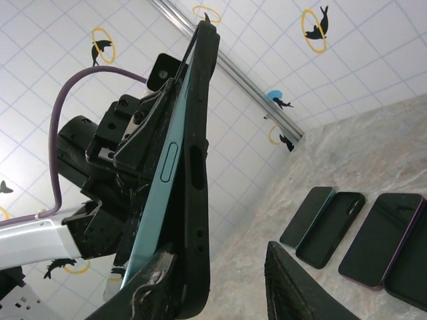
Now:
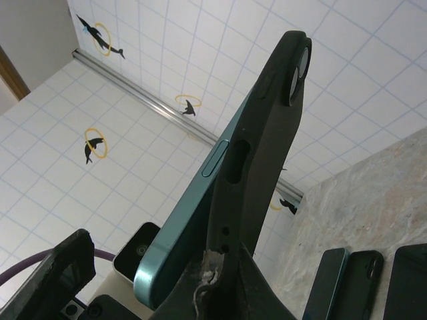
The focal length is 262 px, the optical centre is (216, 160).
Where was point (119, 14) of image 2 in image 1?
out of view
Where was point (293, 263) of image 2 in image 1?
[280, 193]
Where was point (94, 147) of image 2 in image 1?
[101, 50]
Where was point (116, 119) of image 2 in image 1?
[126, 21]
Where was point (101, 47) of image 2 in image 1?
out of view
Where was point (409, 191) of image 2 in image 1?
[407, 147]
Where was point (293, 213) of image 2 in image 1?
[290, 150]
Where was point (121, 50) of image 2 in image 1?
out of view
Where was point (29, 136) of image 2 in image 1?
[32, 25]
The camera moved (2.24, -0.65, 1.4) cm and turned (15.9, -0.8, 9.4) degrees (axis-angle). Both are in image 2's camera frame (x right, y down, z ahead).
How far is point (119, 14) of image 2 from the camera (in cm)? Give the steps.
Same point in image 1: out of view, so can't triangulate
Depth ≈ 69.9 cm
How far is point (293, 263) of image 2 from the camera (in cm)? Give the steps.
Same point in image 1: (280, 193)
Lens distortion: small
With the camera's turn undone = (280, 193) rotated by (-15.9, 0.8, -9.4) degrees = (300, 259)
Shift in x = 300 - 293 = 7 px, too small to triangulate
Depth ≈ 64.6 cm
